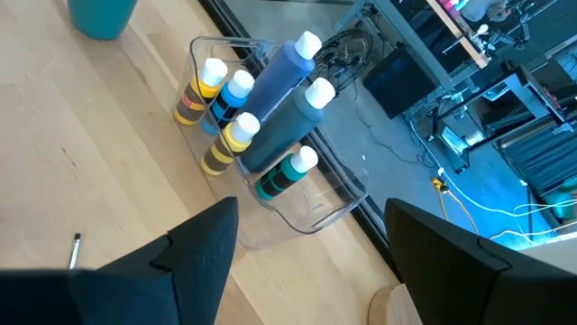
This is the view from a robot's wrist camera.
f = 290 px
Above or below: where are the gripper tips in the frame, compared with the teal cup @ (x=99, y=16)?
below
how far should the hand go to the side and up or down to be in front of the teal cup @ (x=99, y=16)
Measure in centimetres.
24 cm left and 9 cm up
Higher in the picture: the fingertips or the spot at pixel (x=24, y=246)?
the fingertips
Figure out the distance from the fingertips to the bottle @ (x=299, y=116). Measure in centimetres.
23 cm
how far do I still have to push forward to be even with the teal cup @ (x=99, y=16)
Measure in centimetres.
29 cm
